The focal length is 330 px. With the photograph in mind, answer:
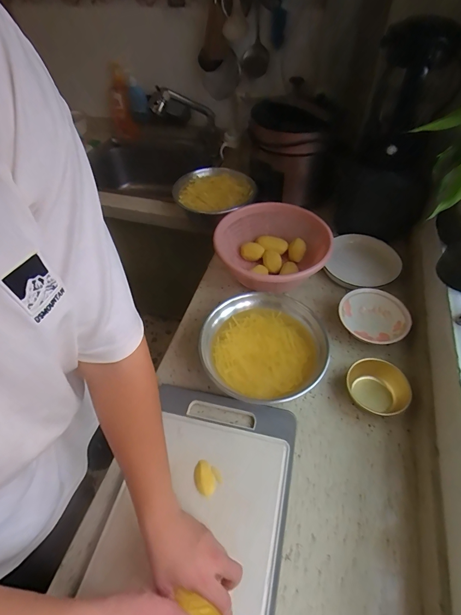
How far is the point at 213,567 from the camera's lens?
17.01 inches

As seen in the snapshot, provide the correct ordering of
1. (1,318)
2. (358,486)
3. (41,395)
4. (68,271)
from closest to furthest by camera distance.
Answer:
(1,318) → (68,271) → (41,395) → (358,486)

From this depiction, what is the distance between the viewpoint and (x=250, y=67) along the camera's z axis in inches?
41.67

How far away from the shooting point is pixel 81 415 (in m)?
0.515

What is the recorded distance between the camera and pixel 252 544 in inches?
19.97

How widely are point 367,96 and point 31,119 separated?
2.765 ft

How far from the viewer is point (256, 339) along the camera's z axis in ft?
2.295

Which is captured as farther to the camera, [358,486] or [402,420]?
[402,420]

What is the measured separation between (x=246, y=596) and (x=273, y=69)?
4.333ft

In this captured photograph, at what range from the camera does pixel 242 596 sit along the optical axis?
1.527ft

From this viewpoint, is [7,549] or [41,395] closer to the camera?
[41,395]

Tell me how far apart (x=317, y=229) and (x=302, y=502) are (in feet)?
2.040

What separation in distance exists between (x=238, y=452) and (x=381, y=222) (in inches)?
35.11

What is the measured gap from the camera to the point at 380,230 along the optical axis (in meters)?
1.130

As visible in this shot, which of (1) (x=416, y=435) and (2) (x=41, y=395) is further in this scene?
(1) (x=416, y=435)

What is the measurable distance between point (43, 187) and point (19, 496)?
0.435 m

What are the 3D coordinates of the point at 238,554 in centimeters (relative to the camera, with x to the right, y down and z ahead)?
(1.2, 37.6, 50.0)

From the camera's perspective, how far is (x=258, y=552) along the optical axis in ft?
1.638

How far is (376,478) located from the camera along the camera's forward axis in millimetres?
569

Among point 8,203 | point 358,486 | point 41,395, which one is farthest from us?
point 358,486

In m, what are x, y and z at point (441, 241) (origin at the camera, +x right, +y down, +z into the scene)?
(0.470, -0.148, 0.731)

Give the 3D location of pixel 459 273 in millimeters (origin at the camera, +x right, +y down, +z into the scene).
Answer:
(441, -65, 631)

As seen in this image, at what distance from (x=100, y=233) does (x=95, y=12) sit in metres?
1.311
